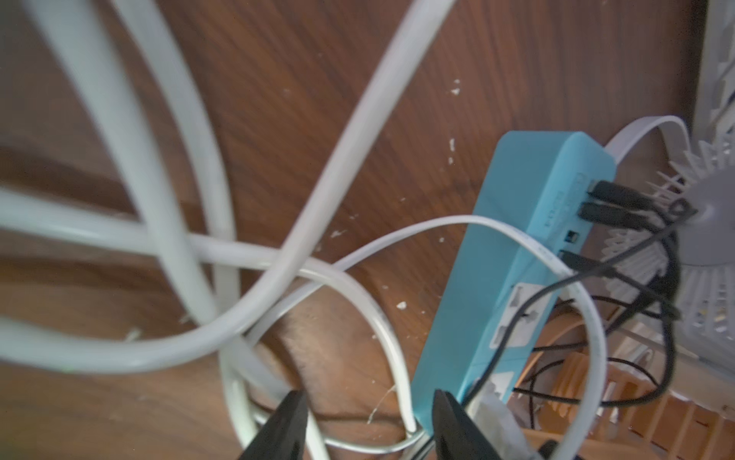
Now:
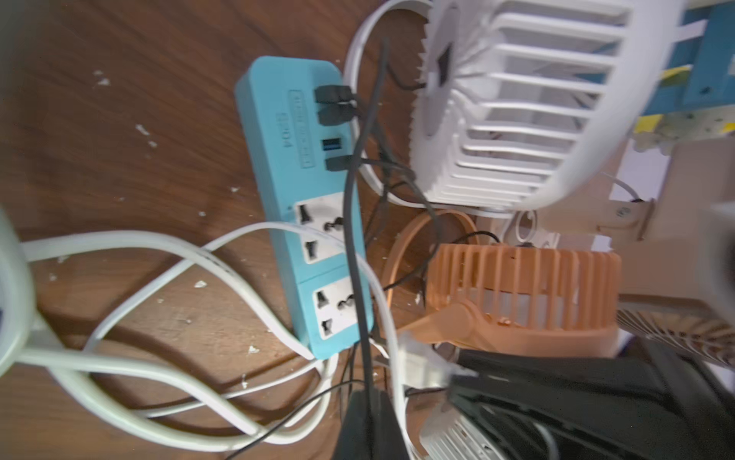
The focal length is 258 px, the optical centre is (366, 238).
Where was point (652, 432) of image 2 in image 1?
out of view
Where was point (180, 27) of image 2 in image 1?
[527, 73]
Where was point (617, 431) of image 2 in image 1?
out of view
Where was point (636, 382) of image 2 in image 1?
out of view
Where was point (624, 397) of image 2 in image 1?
out of view
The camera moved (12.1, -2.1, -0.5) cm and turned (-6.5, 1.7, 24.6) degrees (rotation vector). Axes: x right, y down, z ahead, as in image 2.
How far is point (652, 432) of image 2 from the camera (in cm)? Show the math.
Same point in image 1: out of view, so can't triangulate
Depth by eye ~ 9.1 cm
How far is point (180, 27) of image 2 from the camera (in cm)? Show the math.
Same point in image 1: (527, 73)
Lens distortion: small, but non-square pixels can throw off triangulation
Depth by eye ~ 12.0 cm
